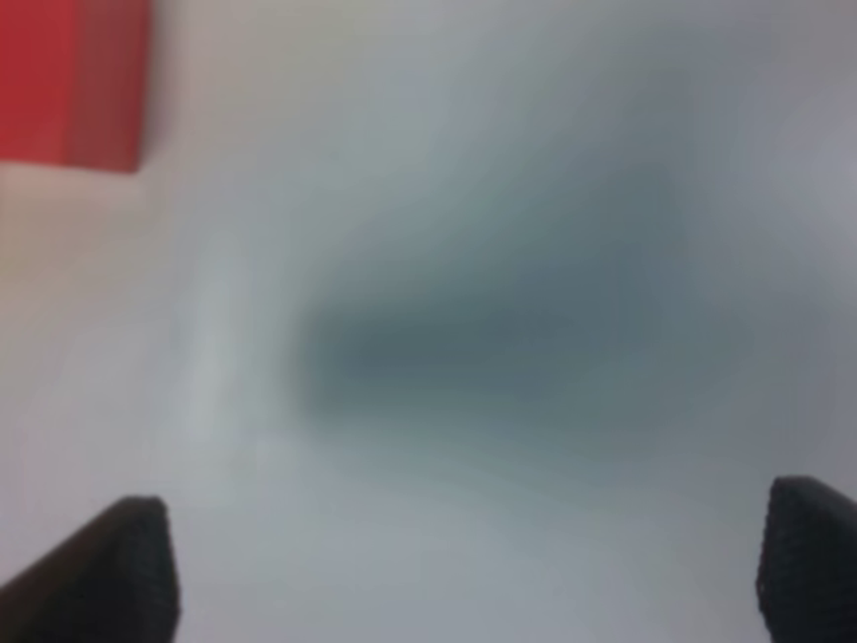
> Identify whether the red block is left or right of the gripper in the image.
Left
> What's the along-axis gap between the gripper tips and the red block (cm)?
8.5 cm
